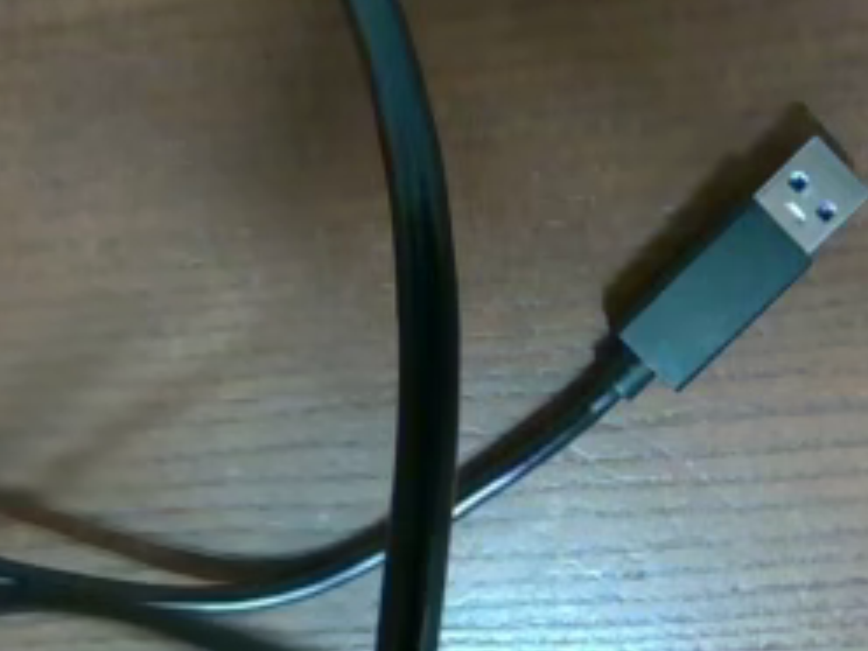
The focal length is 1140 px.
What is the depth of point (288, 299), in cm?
17.7
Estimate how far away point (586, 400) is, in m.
0.175
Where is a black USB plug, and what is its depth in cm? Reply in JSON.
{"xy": [708, 295], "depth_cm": 16.7}
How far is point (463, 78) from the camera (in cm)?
16.8
